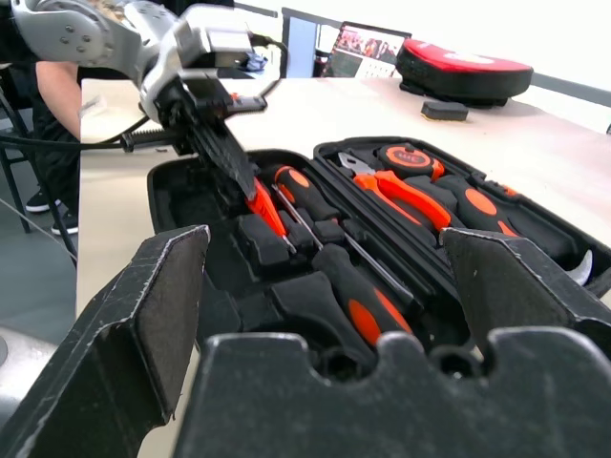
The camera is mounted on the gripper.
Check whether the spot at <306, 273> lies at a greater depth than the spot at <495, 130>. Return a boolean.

False

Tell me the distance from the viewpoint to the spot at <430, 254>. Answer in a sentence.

Seen from the camera, the spot at <430, 254> lies at a depth of 24.4 cm.

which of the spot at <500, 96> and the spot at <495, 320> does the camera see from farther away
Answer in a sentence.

Between the spot at <500, 96> and the spot at <495, 320>, the greater distance from the camera belongs to the spot at <500, 96>.

